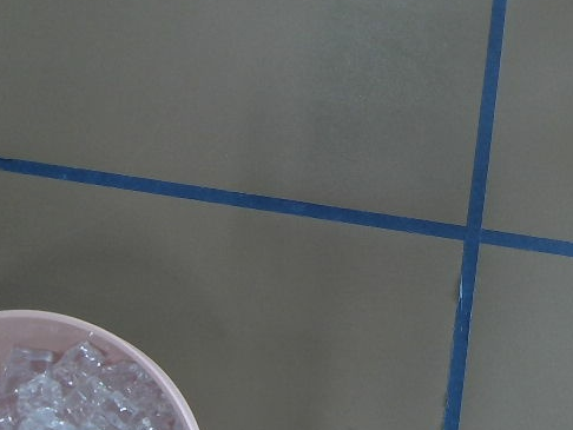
How far away does pixel 212,73 sit from the point where this was shot?
[a] 1899 millimetres [b] 187 millimetres [c] 406 millimetres [d] 878 millimetres
Answer: [c]
Depth of pixel 168,428 from the viewer?
[a] 324 millimetres [b] 192 millimetres
Answer: [a]
What's the camera depth reading for pixel 321,60?
[a] 104 millimetres [b] 401 millimetres [c] 256 millimetres [d] 164 millimetres
Answer: [b]
